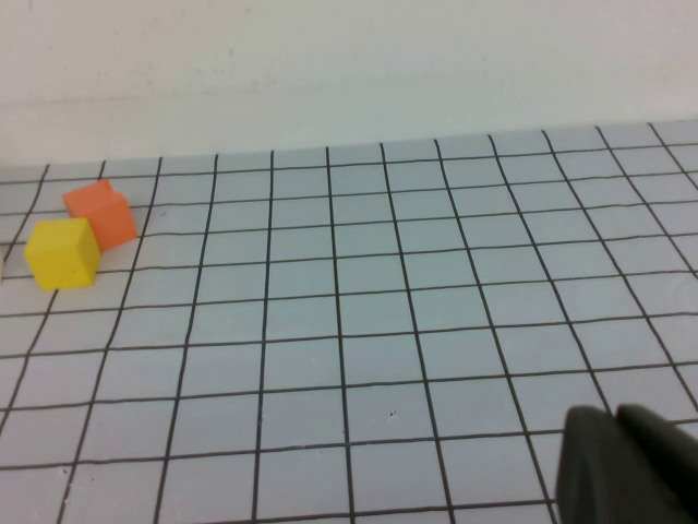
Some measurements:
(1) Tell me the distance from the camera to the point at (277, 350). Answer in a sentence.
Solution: The point at (277, 350) has a depth from the camera of 42.0 cm.
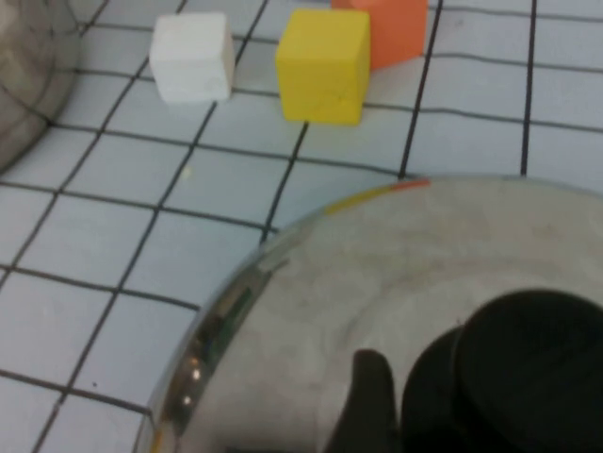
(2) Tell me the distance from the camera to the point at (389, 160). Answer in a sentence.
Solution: The point at (389, 160) has a depth from the camera of 25.1 cm.
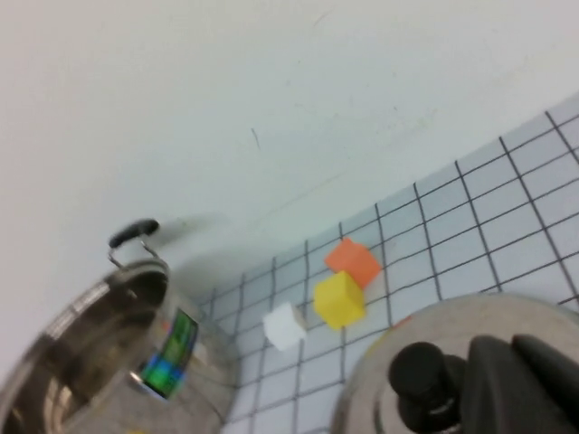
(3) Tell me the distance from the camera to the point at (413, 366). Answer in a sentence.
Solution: The point at (413, 366) has a depth from the camera of 33.5 cm.
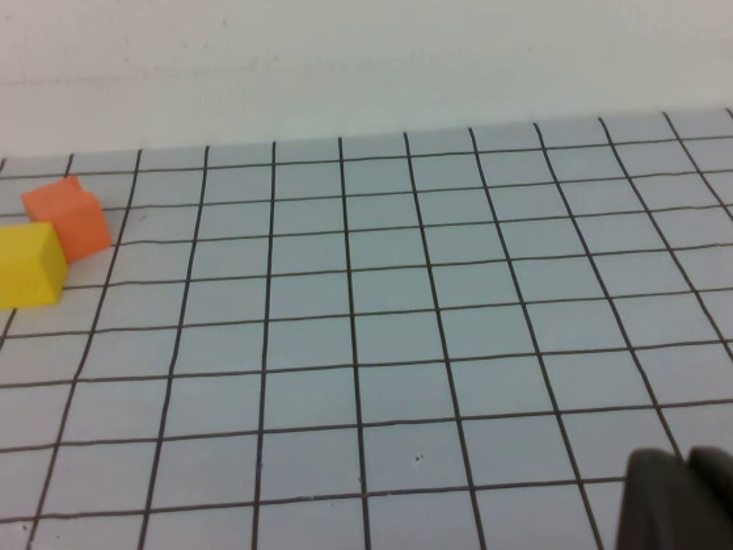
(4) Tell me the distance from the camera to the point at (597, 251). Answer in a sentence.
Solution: The point at (597, 251) has a depth from the camera of 50.2 cm.
